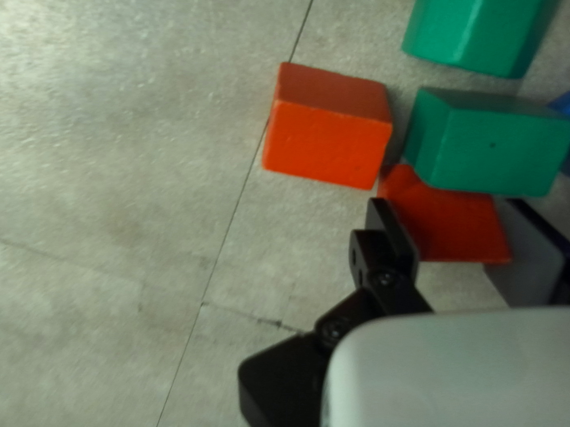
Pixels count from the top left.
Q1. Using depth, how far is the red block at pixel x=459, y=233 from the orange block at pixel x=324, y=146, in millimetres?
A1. about 58 mm

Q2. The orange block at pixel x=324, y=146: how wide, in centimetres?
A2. about 3.9 cm

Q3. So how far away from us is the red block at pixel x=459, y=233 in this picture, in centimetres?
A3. about 15.0 cm

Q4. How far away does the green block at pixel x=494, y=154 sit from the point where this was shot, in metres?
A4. about 0.133 m

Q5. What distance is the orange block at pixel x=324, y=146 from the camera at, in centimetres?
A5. about 14.0 cm

